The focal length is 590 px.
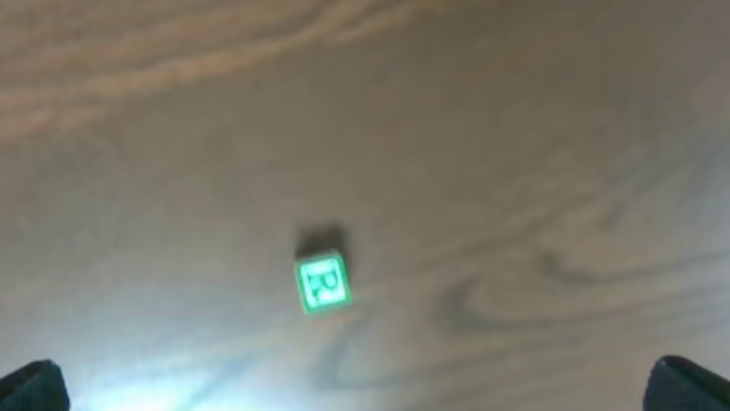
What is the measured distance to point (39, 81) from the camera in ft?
1.215

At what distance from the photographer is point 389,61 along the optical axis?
0.401m

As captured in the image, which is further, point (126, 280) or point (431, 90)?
point (431, 90)

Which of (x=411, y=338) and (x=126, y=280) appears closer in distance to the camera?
(x=126, y=280)

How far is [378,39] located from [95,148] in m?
0.200

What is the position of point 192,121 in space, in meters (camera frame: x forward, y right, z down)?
(0.384, -0.114, -0.055)

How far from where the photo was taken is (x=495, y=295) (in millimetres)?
415

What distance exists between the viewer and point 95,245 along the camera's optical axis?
37.8 centimetres

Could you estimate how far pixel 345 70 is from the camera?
397mm

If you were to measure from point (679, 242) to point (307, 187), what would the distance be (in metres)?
0.270

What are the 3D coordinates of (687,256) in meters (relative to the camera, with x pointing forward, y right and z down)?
(0.433, 0.232, 0.037)

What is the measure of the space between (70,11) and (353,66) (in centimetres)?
18.7

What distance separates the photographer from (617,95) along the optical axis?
42.4cm

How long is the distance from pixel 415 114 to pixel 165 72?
168 millimetres

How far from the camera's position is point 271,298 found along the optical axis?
1.292 feet

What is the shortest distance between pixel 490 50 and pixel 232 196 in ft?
0.665

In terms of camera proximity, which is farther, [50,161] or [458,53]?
[458,53]

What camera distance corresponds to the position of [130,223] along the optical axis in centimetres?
38.0

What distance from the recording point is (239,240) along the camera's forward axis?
390 mm

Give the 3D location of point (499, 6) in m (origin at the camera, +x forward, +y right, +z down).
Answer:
(0.411, 0.093, -0.139)

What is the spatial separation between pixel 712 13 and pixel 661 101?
3.02 inches
